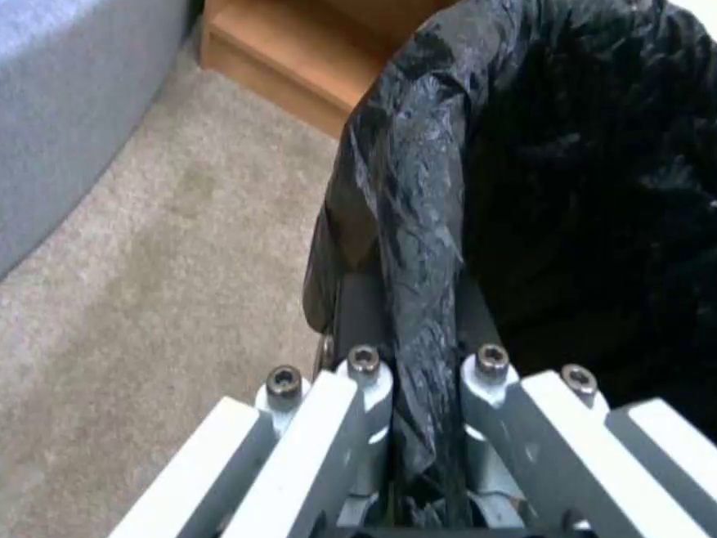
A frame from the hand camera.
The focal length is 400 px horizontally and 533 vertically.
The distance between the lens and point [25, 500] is 12.9 inches.
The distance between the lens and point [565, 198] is 7.5 inches.
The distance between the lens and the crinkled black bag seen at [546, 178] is 7.2 inches.
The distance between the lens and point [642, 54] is 6.1 inches.
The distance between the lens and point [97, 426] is 14.6 inches.
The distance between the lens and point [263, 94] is 28.7 inches.
